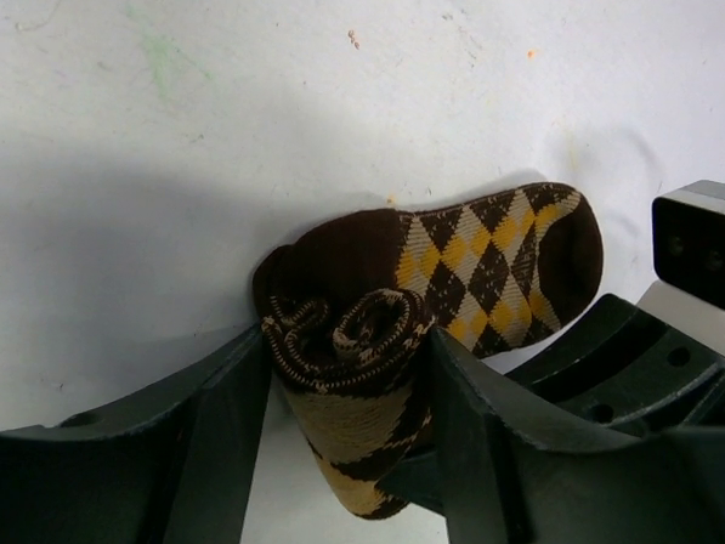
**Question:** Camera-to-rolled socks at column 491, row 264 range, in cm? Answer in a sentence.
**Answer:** That's 21.1 cm.

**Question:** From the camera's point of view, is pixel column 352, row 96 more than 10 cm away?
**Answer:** yes

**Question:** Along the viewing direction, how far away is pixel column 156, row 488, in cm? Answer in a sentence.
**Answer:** It's roughly 6.9 cm from the lens.

